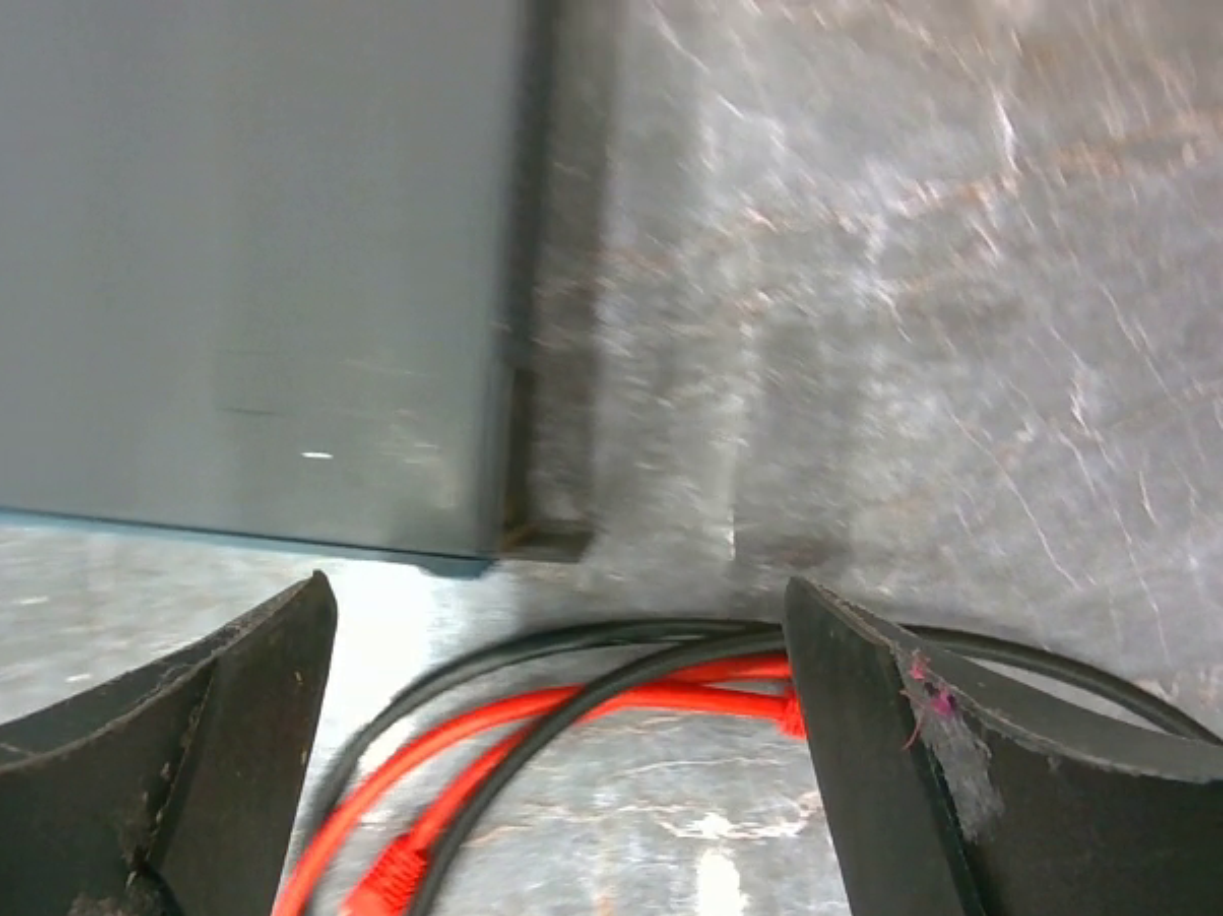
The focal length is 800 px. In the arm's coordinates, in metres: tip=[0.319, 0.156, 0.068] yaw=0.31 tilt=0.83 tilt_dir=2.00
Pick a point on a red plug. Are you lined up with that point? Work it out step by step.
Red plug: pixel (376, 902)
Going straight down, the gripper lands at: (589, 559)
Gap right in the picture ~ -0.053 m
Gap up in the picture ~ -0.088 m
Picture right, in the arm's axes = (cos(yaw), sin(yaw)) = (cos(0.31), sin(0.31)) = (0.952, 0.305)
Picture up, in the arm's axes = (-sin(yaw), cos(yaw)) = (-0.305, 0.952)
Move = gap right * picture right + gap up * picture up = -0.053 * (0.952, 0.305) + (-0.088) * (-0.305, 0.952) = (-0.024, -0.100) m
Target = tip + move = (0.319, 0.156) + (-0.024, -0.100) = (0.295, 0.056) m
Length of the move = sqrt((-0.024)**2 + (-0.100)**2) = 0.103 m
Lined up (within 0.02 m)? 0.103 >= 0.02, so no
